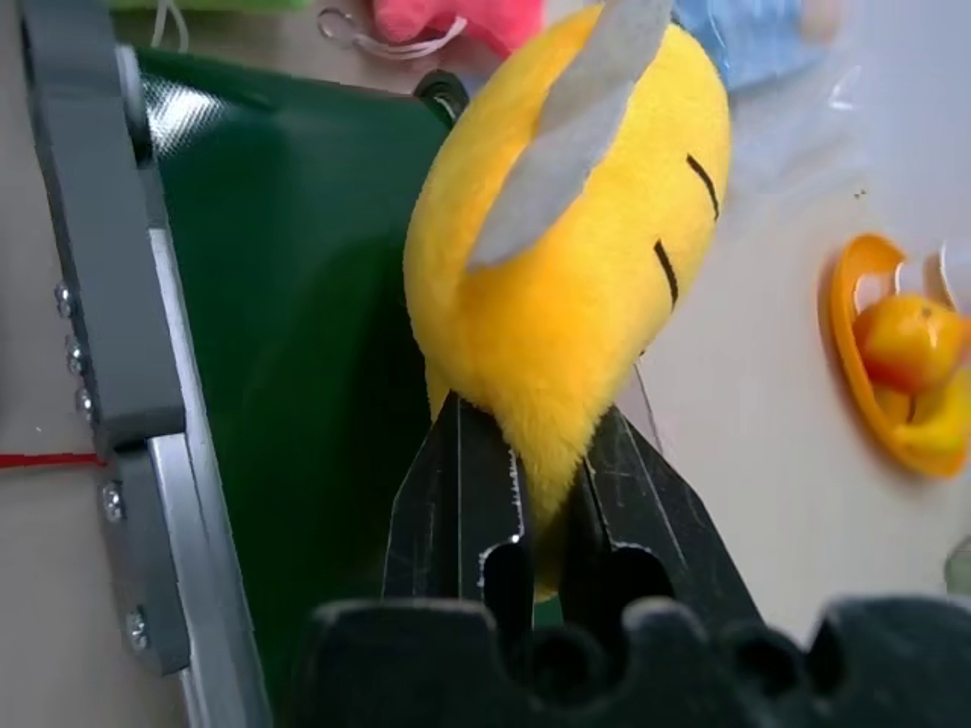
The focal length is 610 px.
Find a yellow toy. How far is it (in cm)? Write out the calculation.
Pixel: (628, 173)
Edge pixels: (414, 209), (663, 321)
Span in the image = √((663 - 414)² + (321 - 209)²) = 273 px
Physical span ≈ 4.2 cm
Depth = focal length · physical span / span in the image = 610 · 4.2 / 273 = 9.4 cm
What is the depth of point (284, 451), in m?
0.111
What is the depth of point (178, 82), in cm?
12.1
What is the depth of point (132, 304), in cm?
10.0
